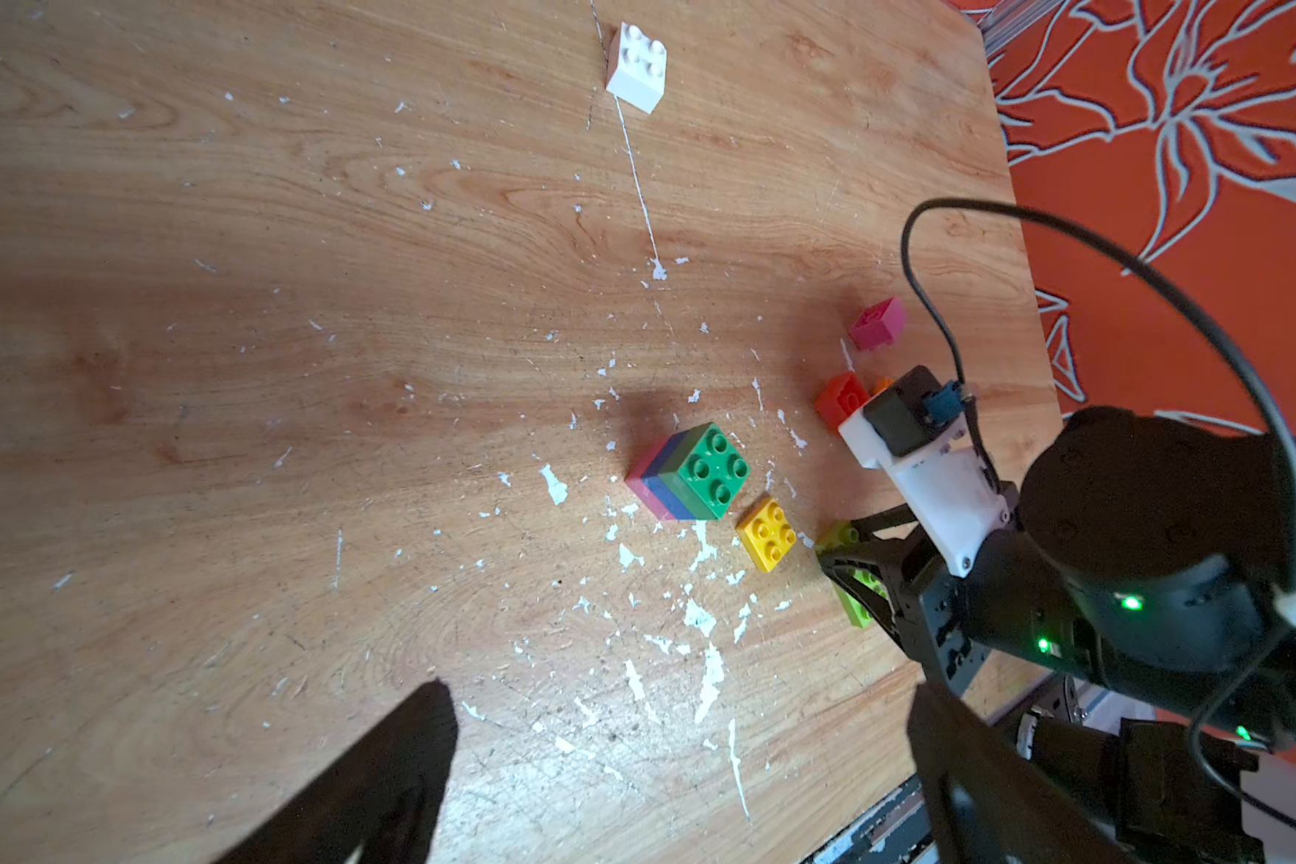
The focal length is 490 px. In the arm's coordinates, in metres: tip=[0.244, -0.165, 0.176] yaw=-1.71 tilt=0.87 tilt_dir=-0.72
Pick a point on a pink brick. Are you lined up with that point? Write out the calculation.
Pink brick: pixel (879, 324)
Going straight down, the gripper lands at: (490, 615)
Gap right in the image ≈ 0.261 m
Gap up in the image ≈ 0.181 m
Image right, in the arm's axes = (cos(yaw), sin(yaw)) = (cos(-1.71), sin(-1.71)) = (-0.139, -0.990)
Image up, in the arm's axes = (-sin(yaw), cos(yaw)) = (0.990, -0.139)
Move = gap right × image right + gap up × image up = 0.261 × (-0.139, -0.990) + 0.181 × (0.990, -0.139) = (0.143, -0.284) m
Goal = tip + move = (0.244, -0.165) + (0.143, -0.284) = (0.387, -0.449) m
Distance to move = √(0.143² + (-0.284)²) = 0.318 m
Lined up (within 0.02 m)? 0.318 ≥ 0.02, so no
